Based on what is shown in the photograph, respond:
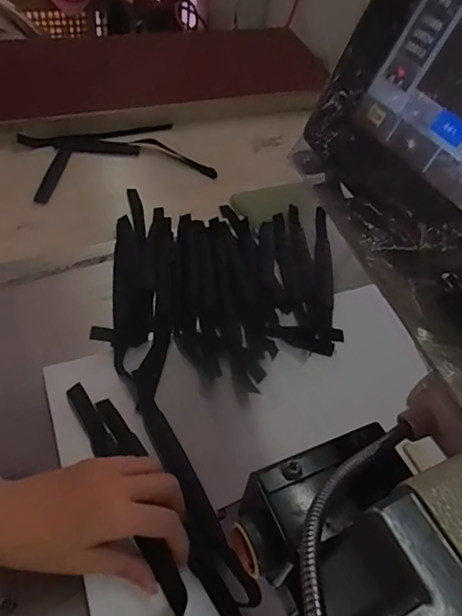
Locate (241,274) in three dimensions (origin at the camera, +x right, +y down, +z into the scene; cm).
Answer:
(1.1, -3.6, 51.8)

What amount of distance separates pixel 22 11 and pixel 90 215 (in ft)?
6.02

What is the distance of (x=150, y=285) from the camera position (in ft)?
1.64

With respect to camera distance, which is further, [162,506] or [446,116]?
[162,506]

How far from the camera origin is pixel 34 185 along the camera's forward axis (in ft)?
1.96

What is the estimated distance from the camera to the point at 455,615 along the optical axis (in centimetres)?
12.5

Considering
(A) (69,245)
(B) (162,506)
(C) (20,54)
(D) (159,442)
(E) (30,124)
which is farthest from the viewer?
(C) (20,54)

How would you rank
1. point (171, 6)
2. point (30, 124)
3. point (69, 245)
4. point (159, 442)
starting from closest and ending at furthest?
point (159, 442) → point (69, 245) → point (30, 124) → point (171, 6)

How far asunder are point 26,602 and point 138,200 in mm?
438

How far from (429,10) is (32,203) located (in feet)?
1.62

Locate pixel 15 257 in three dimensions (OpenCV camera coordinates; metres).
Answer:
(-0.231, -0.055, 0.523)

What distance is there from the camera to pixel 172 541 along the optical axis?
1.021 feet

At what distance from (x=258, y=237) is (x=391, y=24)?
365mm

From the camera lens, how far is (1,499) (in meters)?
0.30

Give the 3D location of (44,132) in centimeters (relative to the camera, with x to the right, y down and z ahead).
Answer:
(-25.3, -23.8, 65.8)

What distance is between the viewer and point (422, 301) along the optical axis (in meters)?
0.18

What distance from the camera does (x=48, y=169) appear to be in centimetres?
62.7

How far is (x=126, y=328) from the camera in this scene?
0.46 m

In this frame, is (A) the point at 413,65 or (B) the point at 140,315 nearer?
(A) the point at 413,65

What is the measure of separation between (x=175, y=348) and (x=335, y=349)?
152 mm

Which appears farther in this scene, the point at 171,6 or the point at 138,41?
the point at 171,6

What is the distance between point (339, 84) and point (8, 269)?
15.74 inches

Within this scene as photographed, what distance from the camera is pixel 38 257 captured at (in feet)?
1.72
